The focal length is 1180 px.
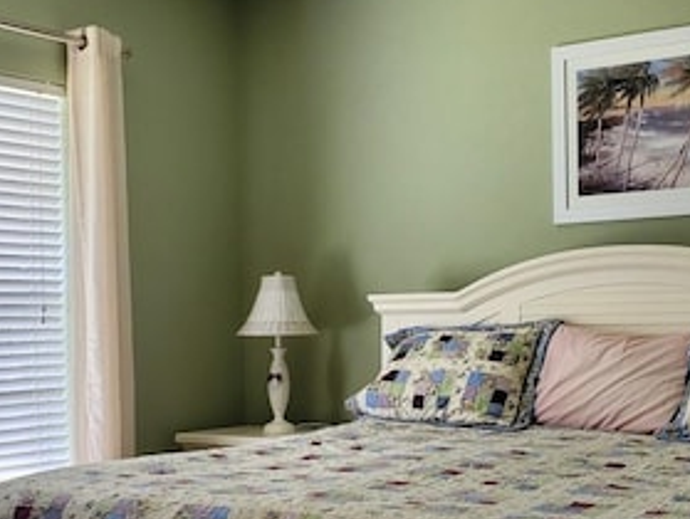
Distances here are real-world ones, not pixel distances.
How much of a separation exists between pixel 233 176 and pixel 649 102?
1.84 meters

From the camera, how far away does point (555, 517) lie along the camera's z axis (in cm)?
223

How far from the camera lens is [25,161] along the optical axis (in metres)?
4.21

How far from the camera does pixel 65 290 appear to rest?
14.1ft

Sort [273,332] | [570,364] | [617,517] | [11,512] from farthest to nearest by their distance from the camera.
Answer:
[273,332], [570,364], [11,512], [617,517]

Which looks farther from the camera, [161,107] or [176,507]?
[161,107]

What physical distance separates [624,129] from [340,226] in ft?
4.13

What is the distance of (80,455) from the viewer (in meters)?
4.20

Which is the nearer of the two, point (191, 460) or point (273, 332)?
point (191, 460)

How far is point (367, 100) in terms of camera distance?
4.75 metres

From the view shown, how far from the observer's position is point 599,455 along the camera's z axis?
3036mm

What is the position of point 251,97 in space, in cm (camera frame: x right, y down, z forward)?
(-39, -68, 510)

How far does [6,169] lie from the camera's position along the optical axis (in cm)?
414

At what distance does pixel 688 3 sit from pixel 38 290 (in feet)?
8.00

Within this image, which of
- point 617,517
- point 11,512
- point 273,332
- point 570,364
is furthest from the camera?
point 273,332

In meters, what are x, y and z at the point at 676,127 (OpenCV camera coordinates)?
(1.12, -0.45, 3.98)

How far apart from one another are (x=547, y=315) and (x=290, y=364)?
4.14 ft

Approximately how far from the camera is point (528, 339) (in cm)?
385

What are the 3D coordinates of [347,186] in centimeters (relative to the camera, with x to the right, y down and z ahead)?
(1, -29, 479)

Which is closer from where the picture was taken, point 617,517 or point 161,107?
point 617,517

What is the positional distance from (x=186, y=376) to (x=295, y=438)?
49.6 inches

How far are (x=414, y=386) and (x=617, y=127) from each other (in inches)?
45.8

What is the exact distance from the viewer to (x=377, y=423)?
3849 mm
